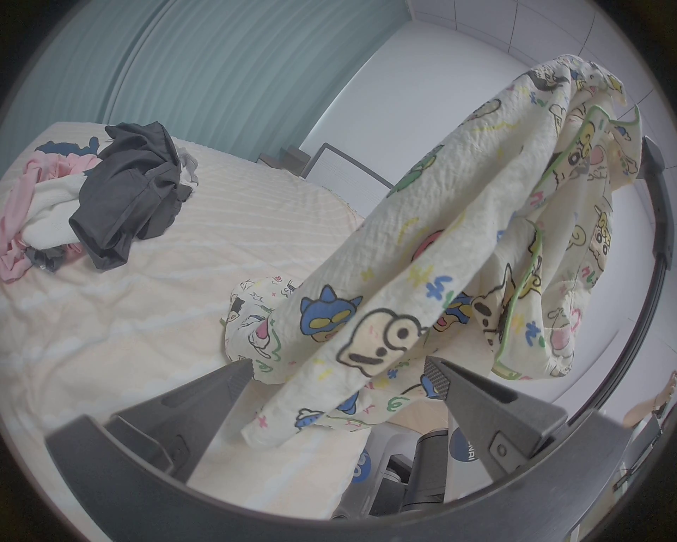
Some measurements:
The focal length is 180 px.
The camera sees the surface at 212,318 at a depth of 224mm.
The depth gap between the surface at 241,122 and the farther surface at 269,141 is 391mm.
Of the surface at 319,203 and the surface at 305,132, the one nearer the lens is the surface at 319,203.
